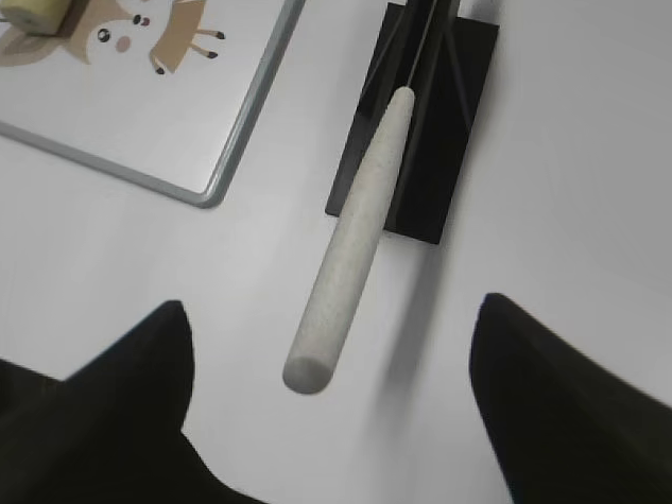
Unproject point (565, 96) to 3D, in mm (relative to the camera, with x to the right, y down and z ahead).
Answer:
(154, -105, 349)

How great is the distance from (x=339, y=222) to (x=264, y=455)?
0.202m

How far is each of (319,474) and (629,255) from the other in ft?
0.791

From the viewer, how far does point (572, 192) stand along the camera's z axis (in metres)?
0.341

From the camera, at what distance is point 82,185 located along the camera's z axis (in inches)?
14.66

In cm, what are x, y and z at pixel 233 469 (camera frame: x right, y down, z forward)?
(-6.6, 13.9, 34.1)

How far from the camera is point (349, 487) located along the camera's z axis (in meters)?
0.334

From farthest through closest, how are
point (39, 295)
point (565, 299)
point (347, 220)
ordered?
point (39, 295) > point (565, 299) > point (347, 220)

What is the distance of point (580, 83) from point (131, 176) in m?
0.314

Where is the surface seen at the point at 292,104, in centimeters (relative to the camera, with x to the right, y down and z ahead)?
(-3.1, -10.5, 36.7)

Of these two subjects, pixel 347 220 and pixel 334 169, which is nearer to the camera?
pixel 347 220

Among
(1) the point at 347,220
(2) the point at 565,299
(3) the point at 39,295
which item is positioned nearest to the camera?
(1) the point at 347,220

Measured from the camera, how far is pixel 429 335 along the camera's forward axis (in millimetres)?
340

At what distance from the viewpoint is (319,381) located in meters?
0.196

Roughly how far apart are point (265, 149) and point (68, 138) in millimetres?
143

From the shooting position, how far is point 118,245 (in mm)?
365

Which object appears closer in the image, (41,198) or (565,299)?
(565,299)

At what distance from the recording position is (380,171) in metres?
0.207

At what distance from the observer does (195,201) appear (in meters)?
0.355

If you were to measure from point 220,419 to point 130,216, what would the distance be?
152 millimetres

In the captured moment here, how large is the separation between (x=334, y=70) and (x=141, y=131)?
0.144m

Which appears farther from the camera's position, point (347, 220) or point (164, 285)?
point (164, 285)

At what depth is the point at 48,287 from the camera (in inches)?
14.40
